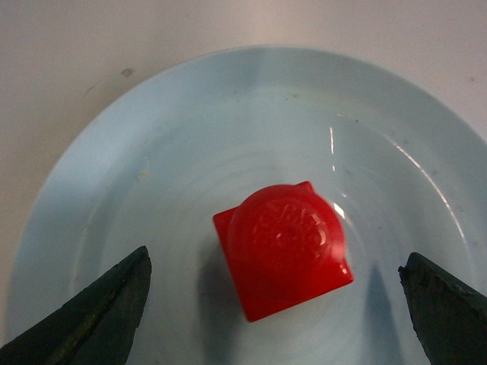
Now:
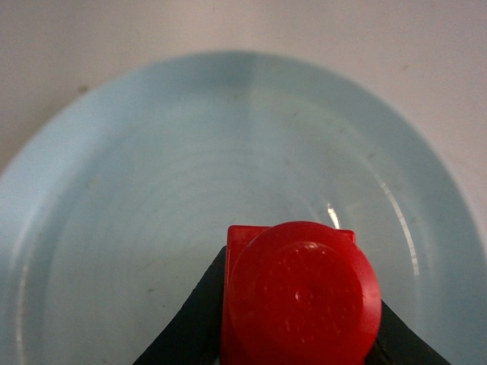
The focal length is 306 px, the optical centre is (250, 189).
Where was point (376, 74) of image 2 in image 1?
[442, 81]
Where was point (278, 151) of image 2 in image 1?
[337, 157]
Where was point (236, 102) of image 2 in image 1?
[296, 99]
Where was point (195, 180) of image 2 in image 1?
[250, 180]
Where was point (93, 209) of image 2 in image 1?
[144, 201]
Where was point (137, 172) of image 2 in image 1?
[190, 166]
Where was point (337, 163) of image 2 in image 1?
[398, 176]
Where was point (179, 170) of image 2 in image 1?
[234, 168]
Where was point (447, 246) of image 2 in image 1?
out of view
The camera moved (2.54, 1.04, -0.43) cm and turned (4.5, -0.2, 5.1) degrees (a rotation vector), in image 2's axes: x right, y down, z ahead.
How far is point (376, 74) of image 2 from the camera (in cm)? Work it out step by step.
In image 1: (442, 81)
Lens distortion: small
Corrected for the turn = (442, 81) rotated by (-4.5, 0.2, -5.1) degrees = (429, 91)
Disparity in x = 429 - 376 = 53 px
Pixels from centre = 429 - 250 = 179 px
Depth = (focal length × move right - pixels from centre × move ahead) / disparity = (306 × 2.54 - 179 × (-0.43)) / 53 = (777.24 - (-76.97)) / 53 = 854.21 / 53 = 16.1 cm
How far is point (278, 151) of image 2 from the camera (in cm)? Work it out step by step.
In image 1: (337, 157)
Lens distortion: small
Corrected for the turn = (337, 157) rotated by (-4.5, 0.2, -5.1) degrees = (336, 173)
Disparity in x = 336 - 278 = 58 px
Pixels from centre = 336 - 250 = 86 px
Depth = (focal length × move right - pixels from centre × move ahead) / disparity = (306 × 2.54 - 86 × (-0.43)) / 58 = (777.24 - (-36.98)) / 58 = 814.22 / 58 = 14.0 cm
